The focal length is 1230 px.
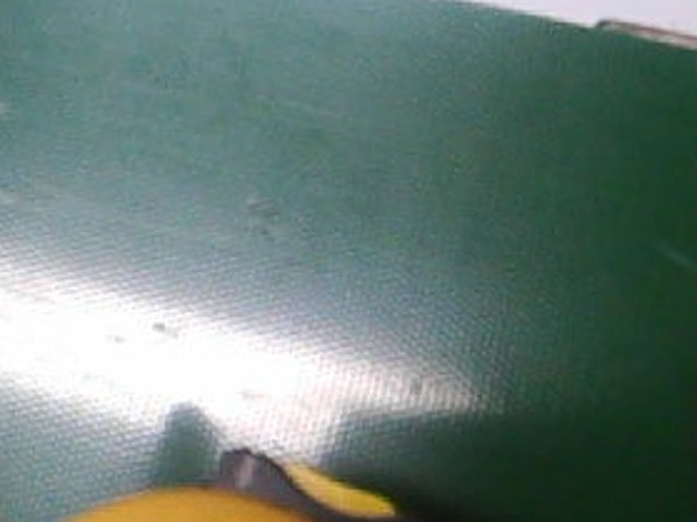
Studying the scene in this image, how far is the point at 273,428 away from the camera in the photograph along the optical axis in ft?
0.542

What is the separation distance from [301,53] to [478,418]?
0.184 ft

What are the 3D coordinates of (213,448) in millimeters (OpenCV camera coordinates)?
(-18, 24, 165)

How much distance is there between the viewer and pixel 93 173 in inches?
6.84

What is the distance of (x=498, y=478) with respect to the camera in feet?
0.530

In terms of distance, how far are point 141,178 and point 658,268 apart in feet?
0.235

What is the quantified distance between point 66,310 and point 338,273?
0.124ft

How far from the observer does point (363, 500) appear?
6.21 inches

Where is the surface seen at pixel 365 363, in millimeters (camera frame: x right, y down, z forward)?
(2, 13, 166)

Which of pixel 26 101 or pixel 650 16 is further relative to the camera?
pixel 650 16

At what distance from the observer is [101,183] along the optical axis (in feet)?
0.569

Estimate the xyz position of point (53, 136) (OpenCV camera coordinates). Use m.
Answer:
(-0.042, -0.018, 0.175)

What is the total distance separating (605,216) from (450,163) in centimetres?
2.2

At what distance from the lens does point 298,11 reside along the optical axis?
17.5 cm

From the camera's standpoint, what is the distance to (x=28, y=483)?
167mm

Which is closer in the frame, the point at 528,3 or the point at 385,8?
the point at 385,8

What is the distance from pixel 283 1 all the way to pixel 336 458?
64 millimetres

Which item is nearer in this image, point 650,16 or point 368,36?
point 368,36

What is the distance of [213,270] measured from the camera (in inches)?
6.68

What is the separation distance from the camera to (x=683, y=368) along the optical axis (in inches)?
6.37

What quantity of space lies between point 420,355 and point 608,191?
3.4cm
